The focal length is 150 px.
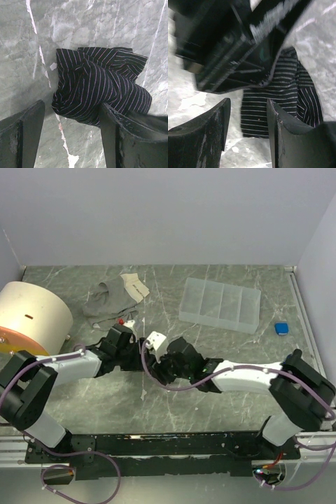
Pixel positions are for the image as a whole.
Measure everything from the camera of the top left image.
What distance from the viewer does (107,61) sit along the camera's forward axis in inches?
6.15

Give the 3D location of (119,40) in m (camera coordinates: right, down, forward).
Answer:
(0.041, -0.051, 0.181)

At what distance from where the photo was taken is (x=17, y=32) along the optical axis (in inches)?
4.86

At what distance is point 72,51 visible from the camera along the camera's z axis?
148mm

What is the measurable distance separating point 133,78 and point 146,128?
0.328 feet

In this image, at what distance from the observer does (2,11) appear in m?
0.12

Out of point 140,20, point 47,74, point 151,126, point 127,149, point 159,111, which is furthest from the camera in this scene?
point 159,111

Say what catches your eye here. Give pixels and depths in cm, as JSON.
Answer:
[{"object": "bunched striped underwear", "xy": [100, 89], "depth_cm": 13.6}]

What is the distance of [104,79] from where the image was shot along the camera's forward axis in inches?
5.45

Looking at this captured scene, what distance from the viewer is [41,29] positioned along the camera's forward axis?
13.3cm

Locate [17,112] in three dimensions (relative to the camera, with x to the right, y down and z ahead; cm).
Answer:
(-6.4, 2.7, 14.0)

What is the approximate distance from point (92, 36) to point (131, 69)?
0.190 ft

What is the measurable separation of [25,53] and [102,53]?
0.251 ft

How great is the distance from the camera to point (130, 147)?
6.2 cm

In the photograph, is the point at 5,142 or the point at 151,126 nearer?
the point at 5,142

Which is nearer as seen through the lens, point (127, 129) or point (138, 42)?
point (127, 129)

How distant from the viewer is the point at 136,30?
0.19m
